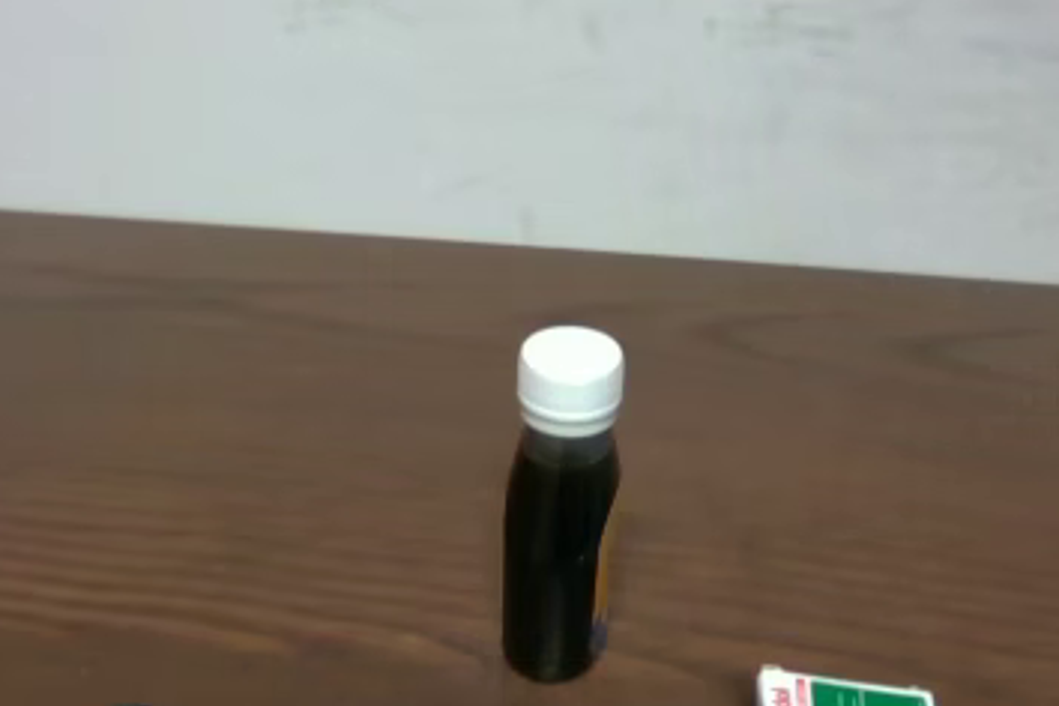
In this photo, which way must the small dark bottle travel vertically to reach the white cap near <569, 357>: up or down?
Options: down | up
up
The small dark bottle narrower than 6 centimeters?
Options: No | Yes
Yes
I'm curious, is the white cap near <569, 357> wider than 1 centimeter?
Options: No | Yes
Yes
